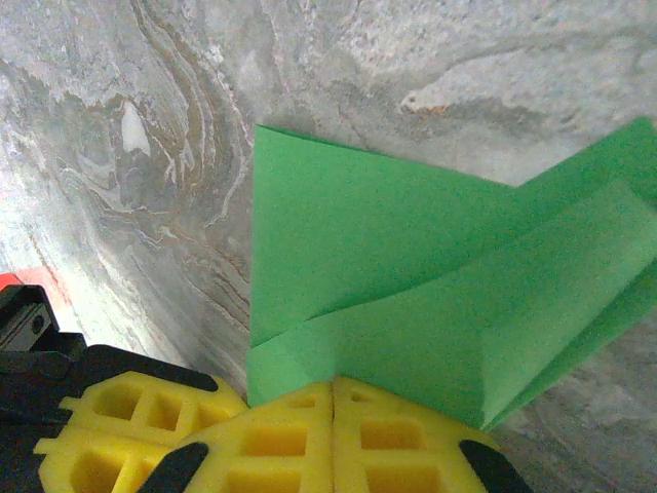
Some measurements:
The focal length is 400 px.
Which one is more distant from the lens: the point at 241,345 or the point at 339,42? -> The point at 241,345
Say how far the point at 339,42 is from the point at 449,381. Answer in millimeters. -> 64 mm
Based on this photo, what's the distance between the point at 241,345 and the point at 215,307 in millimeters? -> 16 mm
